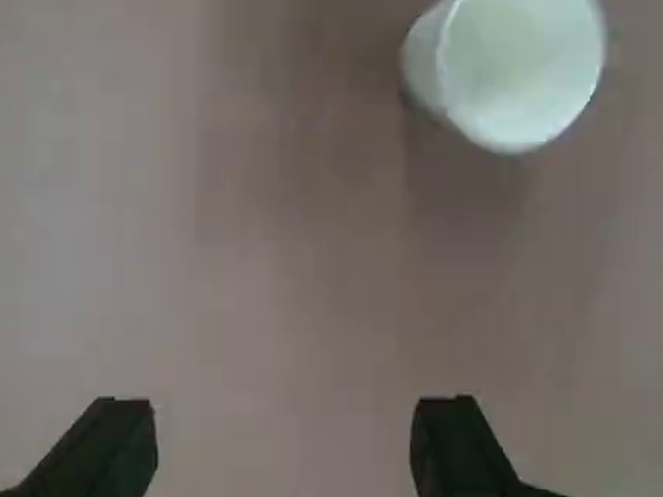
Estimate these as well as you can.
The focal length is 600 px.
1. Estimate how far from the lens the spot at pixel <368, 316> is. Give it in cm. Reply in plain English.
Looking through the camera, the spot at pixel <368, 316> is about 36.5 cm away.
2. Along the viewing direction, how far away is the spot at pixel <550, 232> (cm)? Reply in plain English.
The distance between the lens and the spot at pixel <550, 232> is 37.4 cm.
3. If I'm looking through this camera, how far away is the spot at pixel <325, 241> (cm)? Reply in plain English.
The spot at pixel <325, 241> is at a depth of 34.6 cm.
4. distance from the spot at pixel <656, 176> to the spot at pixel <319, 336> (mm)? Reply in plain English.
The spot at pixel <656, 176> and the spot at pixel <319, 336> are 235 mm apart.
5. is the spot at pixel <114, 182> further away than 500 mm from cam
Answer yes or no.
No.
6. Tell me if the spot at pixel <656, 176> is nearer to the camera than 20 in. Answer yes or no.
Yes.
